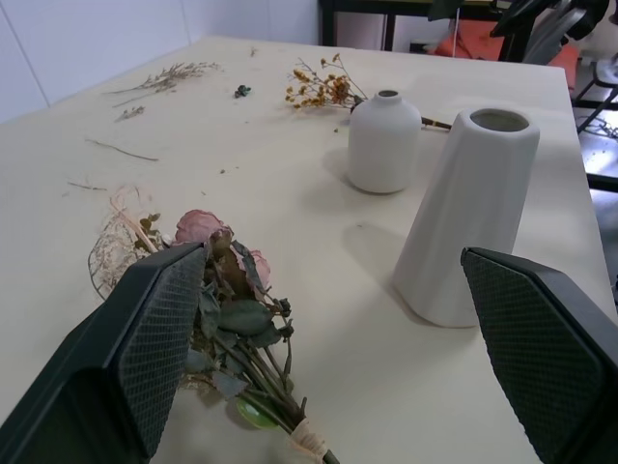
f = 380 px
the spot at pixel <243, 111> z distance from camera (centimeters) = 59.1
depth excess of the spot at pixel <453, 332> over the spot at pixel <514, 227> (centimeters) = 3.9
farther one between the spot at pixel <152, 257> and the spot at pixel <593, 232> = spot at pixel <593, 232>
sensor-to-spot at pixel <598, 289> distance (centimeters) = 28.9
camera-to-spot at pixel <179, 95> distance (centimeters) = 66.3
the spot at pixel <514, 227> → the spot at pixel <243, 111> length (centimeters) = 46.6
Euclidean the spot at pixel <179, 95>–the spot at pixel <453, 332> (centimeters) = 59.8
